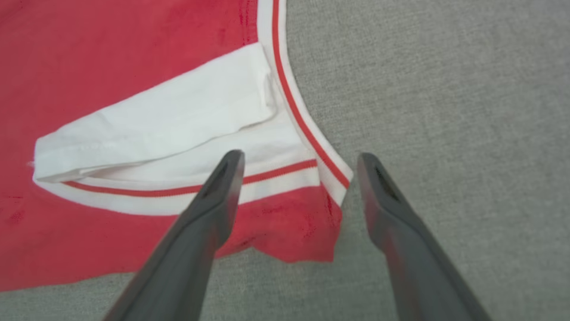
The spot at pixel (148, 46) sits 17.6 cm from the camera.
The distance between the lens and the spot at pixel (135, 188) is 15.7 cm.
The spot at pixel (478, 24) sits 13.6 cm from the camera.
Of the spot at pixel (392, 247) and the spot at pixel (448, 200), the more remote from the camera is the spot at pixel (448, 200).
Measured point to point, the spot at pixel (448, 200) and the spot at pixel (135, 188) are 15.4 cm apart.
The spot at pixel (544, 96) is at a depth of 12.4 cm.
A straight line from the spot at pixel (392, 247) to the spot at pixel (268, 98) would be 9.4 cm long.
The distance from the camera to the spot at pixel (268, 98) is 14.3 cm.
